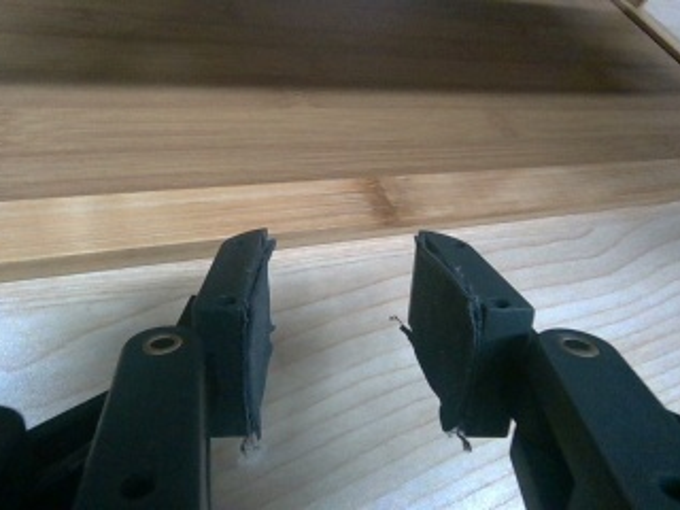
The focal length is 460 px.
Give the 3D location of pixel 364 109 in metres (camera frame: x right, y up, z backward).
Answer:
(0.010, 0.063, -0.203)

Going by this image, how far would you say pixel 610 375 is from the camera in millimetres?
67

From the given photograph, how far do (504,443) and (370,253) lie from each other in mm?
70

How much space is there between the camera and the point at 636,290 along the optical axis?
0.646 ft

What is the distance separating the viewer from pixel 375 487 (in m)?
0.119

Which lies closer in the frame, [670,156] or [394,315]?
[394,315]

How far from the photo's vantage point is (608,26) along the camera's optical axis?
34.7cm

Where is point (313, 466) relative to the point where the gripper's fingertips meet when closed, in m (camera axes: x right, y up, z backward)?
(-0.006, -0.046, -0.003)

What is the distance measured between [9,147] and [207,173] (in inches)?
2.41

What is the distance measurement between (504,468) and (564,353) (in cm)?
7.9

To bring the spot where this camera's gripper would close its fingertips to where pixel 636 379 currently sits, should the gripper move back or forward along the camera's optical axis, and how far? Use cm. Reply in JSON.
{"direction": "back", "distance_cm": 4.7}

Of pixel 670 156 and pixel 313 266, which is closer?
pixel 313 266

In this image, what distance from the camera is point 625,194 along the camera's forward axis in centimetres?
22.0

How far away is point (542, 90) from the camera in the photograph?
0.262 m

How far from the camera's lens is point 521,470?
0.074 meters

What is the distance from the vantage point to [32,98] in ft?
0.484

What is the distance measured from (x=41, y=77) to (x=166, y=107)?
44mm

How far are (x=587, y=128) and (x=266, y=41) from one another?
17.3cm

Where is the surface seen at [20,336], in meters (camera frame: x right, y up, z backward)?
(-0.081, -0.021, -0.110)

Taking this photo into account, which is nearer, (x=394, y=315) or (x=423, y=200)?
(x=394, y=315)

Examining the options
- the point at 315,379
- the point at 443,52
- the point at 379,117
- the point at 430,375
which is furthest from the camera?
the point at 443,52

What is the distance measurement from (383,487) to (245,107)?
0.141 meters

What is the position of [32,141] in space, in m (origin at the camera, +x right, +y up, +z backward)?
(-0.098, 0.036, -0.139)

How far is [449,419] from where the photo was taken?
0.284 feet

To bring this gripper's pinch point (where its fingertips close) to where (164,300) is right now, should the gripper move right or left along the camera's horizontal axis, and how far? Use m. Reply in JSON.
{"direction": "left", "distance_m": 0.050}

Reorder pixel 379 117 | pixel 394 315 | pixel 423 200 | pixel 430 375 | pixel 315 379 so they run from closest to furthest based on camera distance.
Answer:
1. pixel 430 375
2. pixel 315 379
3. pixel 394 315
4. pixel 423 200
5. pixel 379 117

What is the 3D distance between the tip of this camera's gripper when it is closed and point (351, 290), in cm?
3.8
